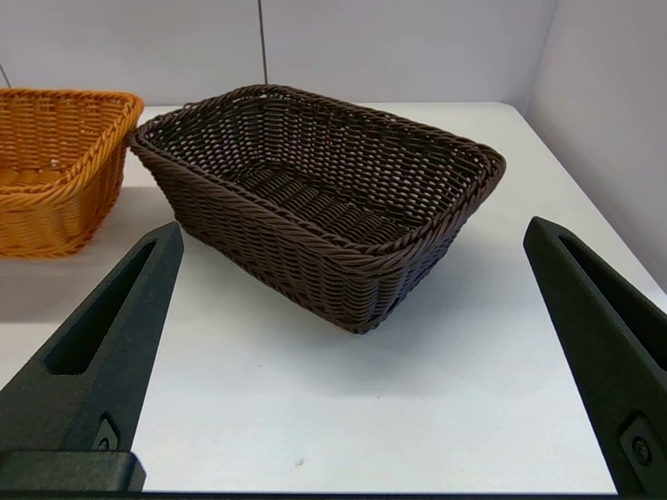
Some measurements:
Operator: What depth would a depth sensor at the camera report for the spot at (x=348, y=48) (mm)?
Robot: 676 mm
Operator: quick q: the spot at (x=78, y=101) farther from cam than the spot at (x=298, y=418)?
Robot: yes
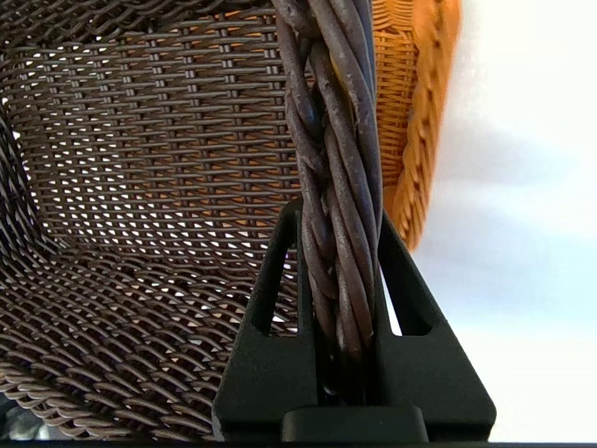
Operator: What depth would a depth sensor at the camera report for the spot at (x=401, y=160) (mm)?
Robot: 284 mm
